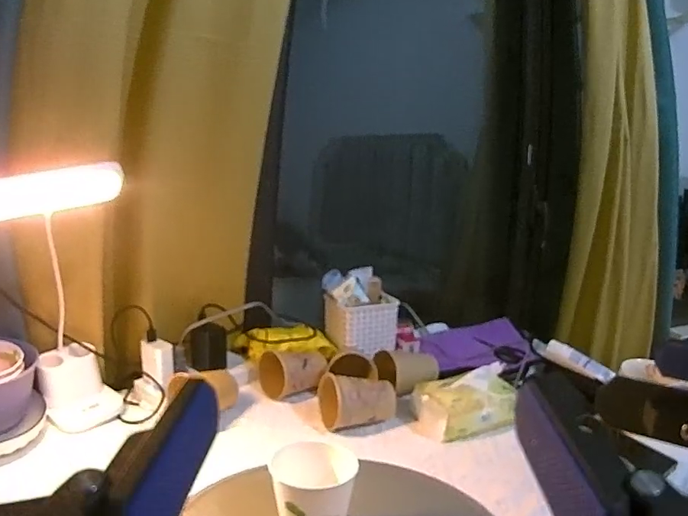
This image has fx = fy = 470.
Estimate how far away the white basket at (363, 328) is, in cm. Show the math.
Physical span ≈ 11.8 cm
Edges: (324, 324), (397, 324)
Span in the image = 397 - 324 = 73 px
Depth = focal length × physical span / span in the image = 470 × 11.8 / 73 = 76.0 cm
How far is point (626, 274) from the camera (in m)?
1.146
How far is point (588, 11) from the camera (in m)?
1.069
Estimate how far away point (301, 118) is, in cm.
78.7
